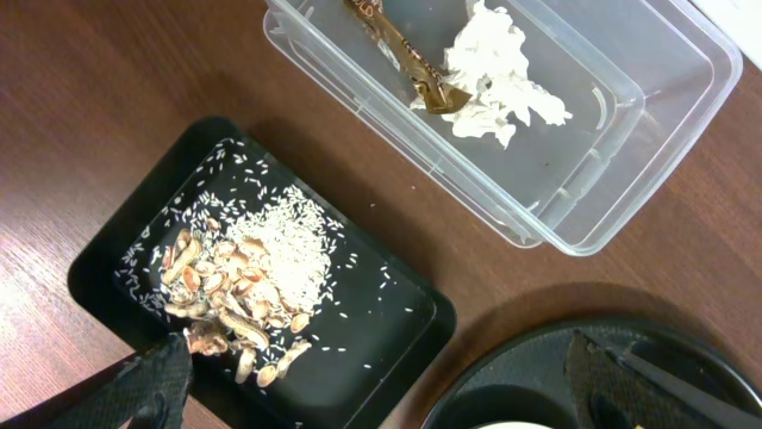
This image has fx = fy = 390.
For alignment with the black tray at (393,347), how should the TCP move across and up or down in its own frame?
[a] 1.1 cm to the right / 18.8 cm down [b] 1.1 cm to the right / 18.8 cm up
a
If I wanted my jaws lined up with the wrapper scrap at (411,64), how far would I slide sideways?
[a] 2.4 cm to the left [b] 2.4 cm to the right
b
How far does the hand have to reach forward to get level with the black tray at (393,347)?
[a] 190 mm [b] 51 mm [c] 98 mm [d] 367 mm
a
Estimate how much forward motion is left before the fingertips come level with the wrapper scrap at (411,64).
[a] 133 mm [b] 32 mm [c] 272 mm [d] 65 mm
c
